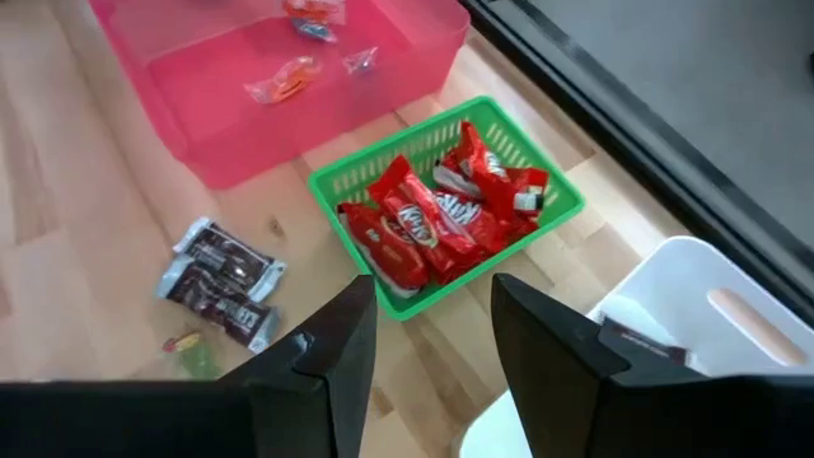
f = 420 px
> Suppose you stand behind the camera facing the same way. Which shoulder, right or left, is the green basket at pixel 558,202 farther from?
left
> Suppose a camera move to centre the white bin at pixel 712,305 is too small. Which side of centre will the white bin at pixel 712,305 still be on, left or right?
right
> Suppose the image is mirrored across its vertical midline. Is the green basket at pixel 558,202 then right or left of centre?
left
